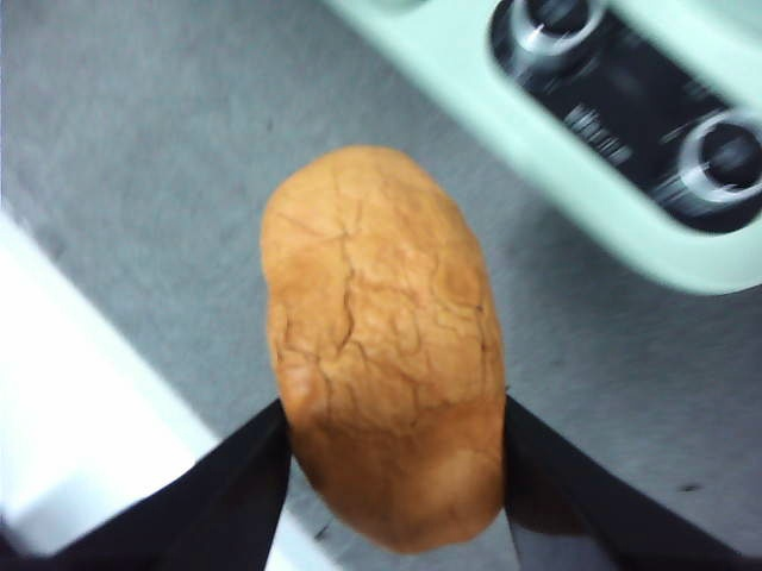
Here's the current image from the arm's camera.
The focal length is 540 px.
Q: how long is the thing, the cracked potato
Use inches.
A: 3.5 in, roughly.
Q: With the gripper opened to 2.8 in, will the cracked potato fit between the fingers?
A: Yes
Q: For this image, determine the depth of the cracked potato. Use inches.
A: Estimated at 4.1 in.
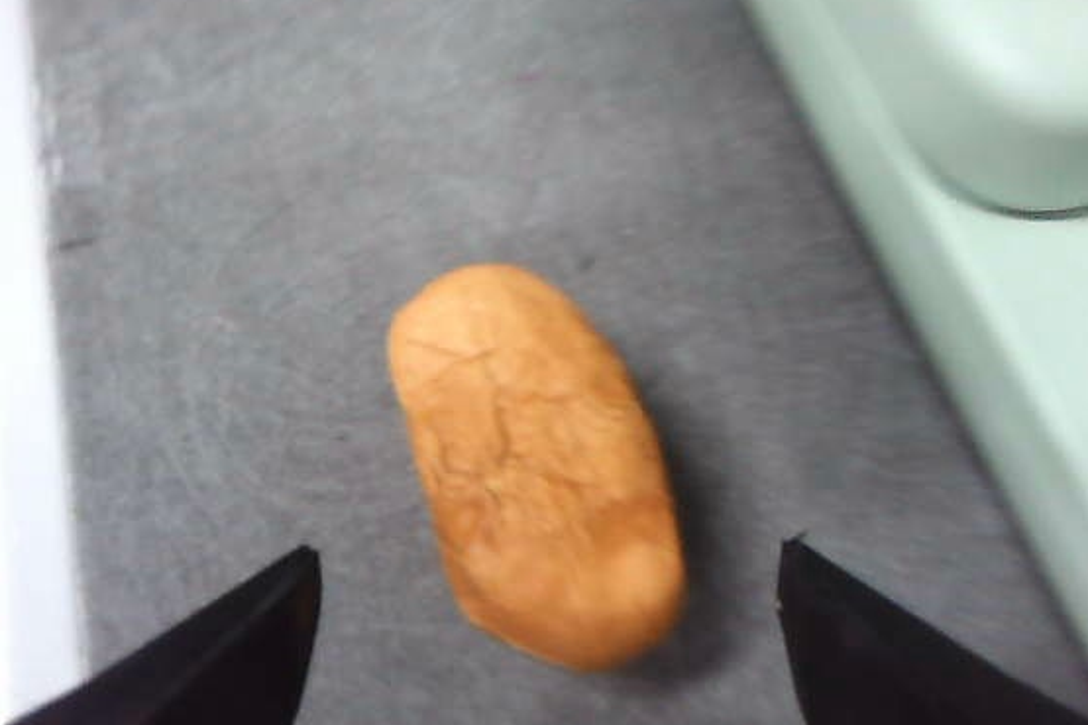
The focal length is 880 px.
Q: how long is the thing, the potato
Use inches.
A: 3.5 in, roughly.
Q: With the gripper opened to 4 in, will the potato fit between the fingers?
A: Yes
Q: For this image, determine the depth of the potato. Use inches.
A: Estimated at 6.9 in.
